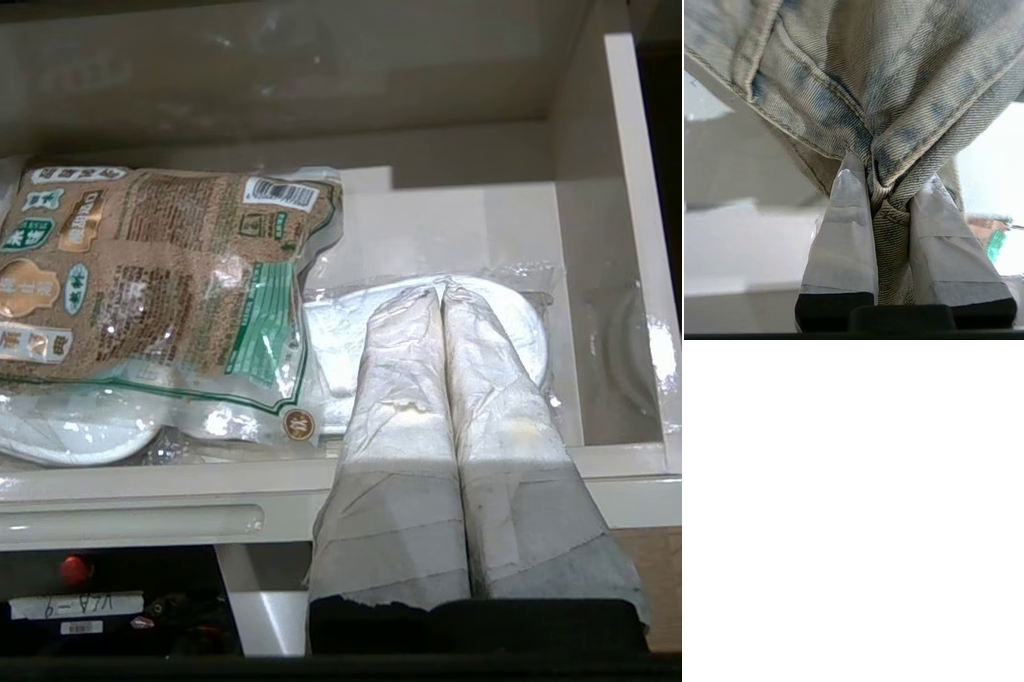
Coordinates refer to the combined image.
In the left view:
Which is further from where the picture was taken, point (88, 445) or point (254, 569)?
point (254, 569)

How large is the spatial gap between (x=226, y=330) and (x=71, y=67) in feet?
0.669

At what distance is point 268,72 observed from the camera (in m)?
0.431

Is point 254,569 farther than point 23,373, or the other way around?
point 254,569

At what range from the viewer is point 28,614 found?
0.615 meters

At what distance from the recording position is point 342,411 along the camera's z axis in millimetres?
436

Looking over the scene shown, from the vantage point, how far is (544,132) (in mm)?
493

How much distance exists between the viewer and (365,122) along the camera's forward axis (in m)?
0.501

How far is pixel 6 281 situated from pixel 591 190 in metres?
0.417

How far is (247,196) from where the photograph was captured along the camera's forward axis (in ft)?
1.551

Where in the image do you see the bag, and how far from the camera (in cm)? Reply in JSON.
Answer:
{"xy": [138, 285], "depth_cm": 45.2}

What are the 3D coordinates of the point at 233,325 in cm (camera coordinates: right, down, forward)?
(-7.5, -1.1, 44.1)

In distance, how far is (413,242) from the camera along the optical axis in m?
0.495

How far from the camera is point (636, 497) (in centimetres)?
28.0

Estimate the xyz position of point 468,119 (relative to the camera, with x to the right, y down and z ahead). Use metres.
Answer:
(0.106, -0.182, 0.498)

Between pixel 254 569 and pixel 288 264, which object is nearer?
pixel 288 264

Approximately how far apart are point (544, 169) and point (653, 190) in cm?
18.0

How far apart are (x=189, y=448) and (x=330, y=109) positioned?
279 mm
